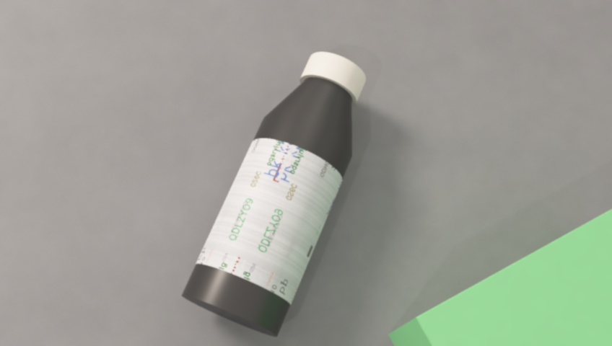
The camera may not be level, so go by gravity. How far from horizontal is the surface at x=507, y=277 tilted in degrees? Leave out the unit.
0
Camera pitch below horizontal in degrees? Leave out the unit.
73
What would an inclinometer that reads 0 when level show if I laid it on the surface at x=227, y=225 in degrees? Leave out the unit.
40
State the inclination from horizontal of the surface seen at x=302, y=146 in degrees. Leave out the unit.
5
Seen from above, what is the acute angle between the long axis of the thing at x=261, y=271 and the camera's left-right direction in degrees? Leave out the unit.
68
